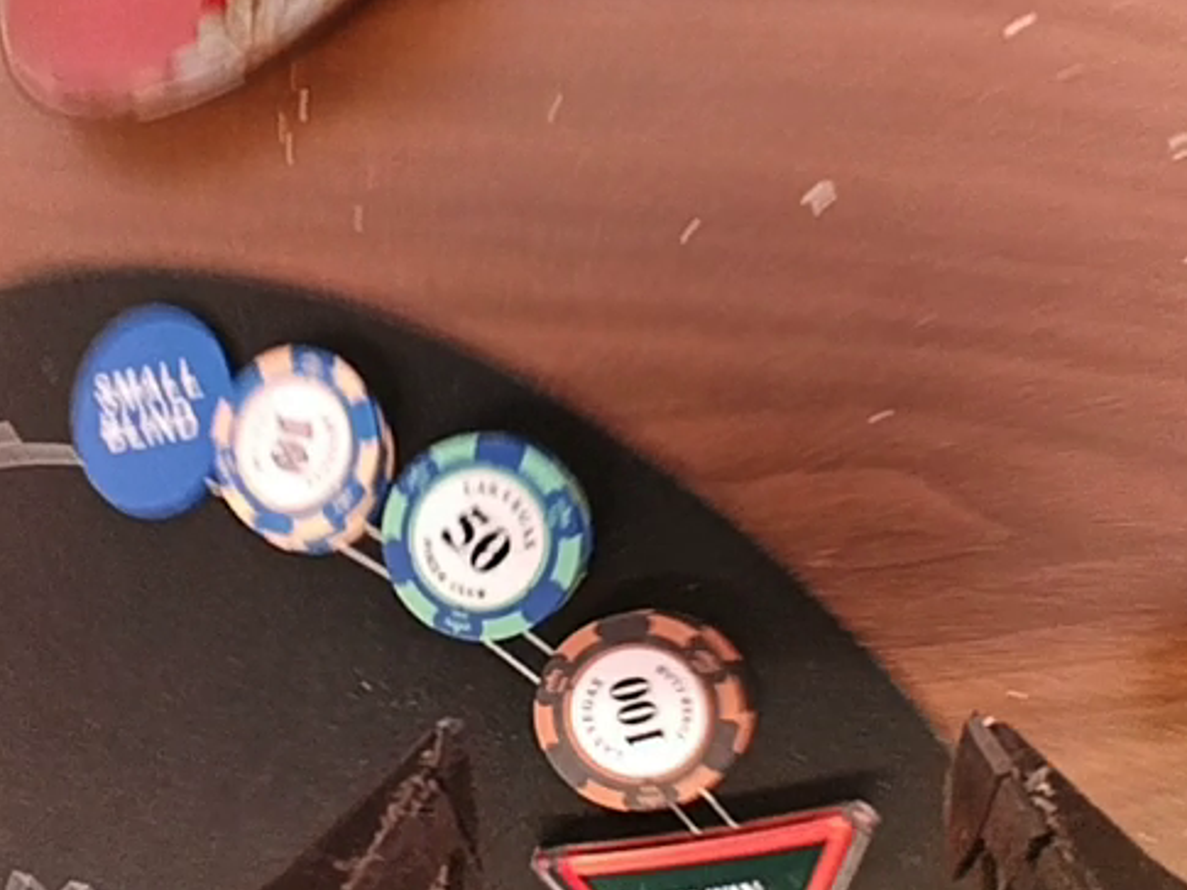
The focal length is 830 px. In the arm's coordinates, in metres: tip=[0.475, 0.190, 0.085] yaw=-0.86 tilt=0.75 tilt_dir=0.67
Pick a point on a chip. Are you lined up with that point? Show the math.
Chip: pixel (642, 715)
Going straight down, the gripper lands at: (708, 718)
Error right in the image ≈ -0.013 m
Error up in the image ≈ 0.000 m
Image right, in the arm's axes = (cos(yaw), sin(yaw)) = (cos(-0.86), sin(-0.86)) = (0.652, -0.758)
Image up, in the arm's axes = (-sin(yaw), cos(yaw)) = (0.758, 0.652)
Move = error right · image right + error up · image up = -0.013 · (0.652, -0.758) + 0.000 · (0.758, 0.652) = (-0.008, 0.010) m
Target = tip + move = (0.475, 0.190) + (-0.008, 0.010) = (0.467, 0.200) m
Length of the move = √((-0.008)² + 0.010²) = 0.013 m
Lined up (within 0.02 m)? 0.013 < 0.02, so yes
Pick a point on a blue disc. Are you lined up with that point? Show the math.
Blue disc: pixel (152, 380)
Going straight down, the gripper lands at: (708, 718)
Error right in the image ≈ -0.131 m
Error up in the image ≈ 0.067 m
Image right, in the arm's axes = (cos(yaw), sin(yaw)) = (cos(-0.86), sin(-0.86)) = (0.652, -0.758)
Image up, in the arm's axes = (-sin(yaw), cos(yaw)) = (0.758, 0.652)
Move = error right · image right + error up · image up = -0.131 · (0.652, -0.758) + 0.067 · (0.758, 0.652) = (-0.035, 0.143) m
Target = tip + move = (0.475, 0.190) + (-0.035, 0.143) = (0.440, 0.333) m
Length of the move = √((-0.035)² + 0.143²) = 0.147 m
Lined up (within 0.02 m)? 0.147 ≥ 0.02, so no
